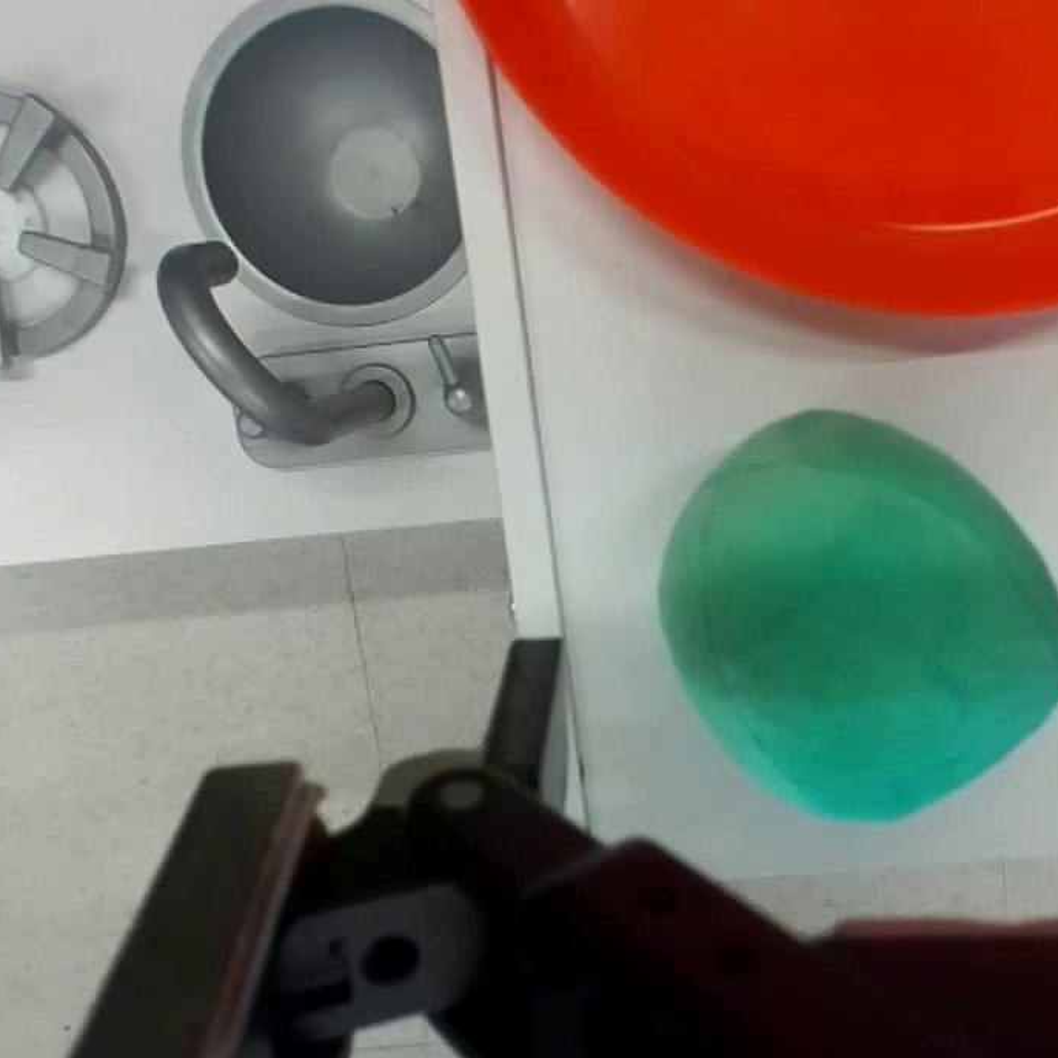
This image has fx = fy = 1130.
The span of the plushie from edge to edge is 5.7 cm.
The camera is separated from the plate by 19.6 cm.
